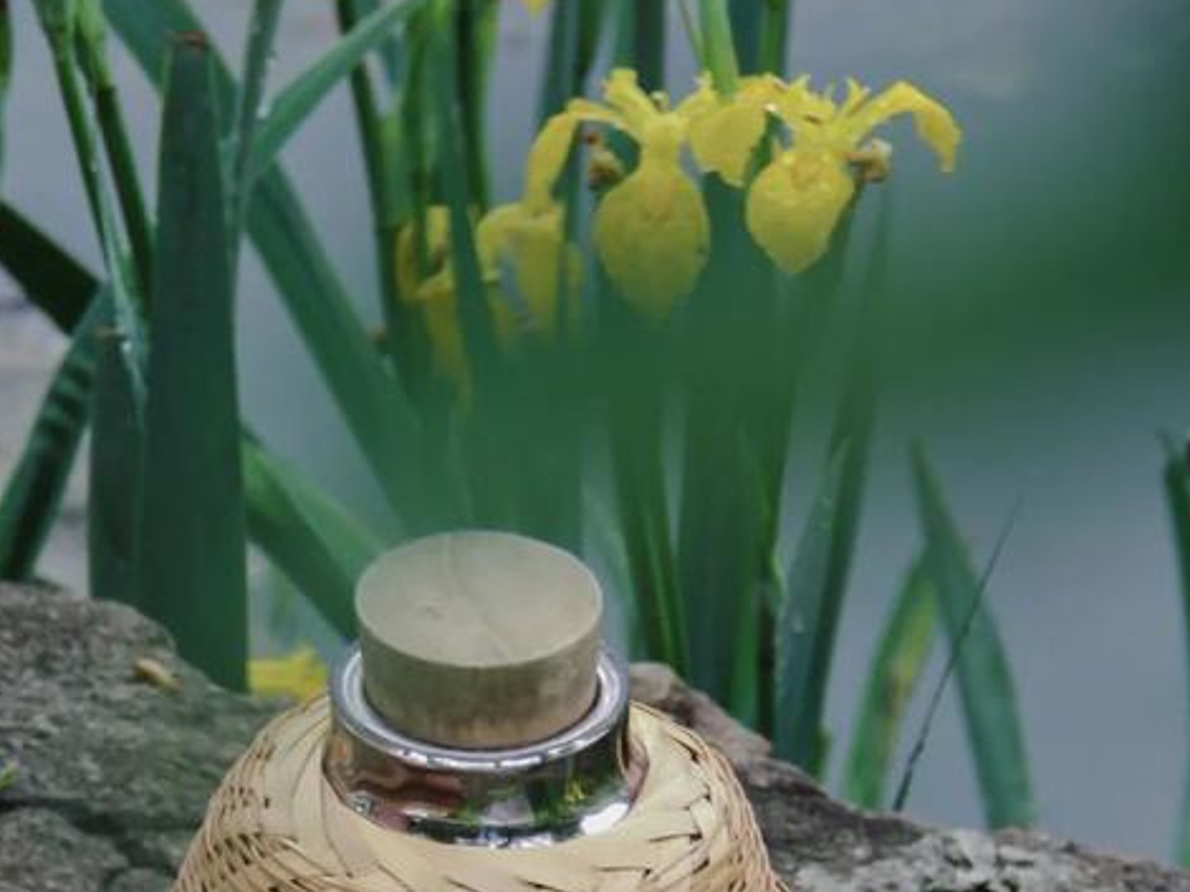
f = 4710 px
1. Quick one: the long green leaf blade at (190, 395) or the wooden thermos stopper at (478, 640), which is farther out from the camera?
The long green leaf blade is further away.
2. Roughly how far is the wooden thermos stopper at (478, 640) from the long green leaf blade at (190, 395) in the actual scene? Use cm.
Around 35.1 centimetres.
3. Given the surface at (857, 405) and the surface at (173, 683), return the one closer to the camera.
The closer one is the surface at (857, 405).
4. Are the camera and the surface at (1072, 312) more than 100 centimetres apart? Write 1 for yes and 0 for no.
0
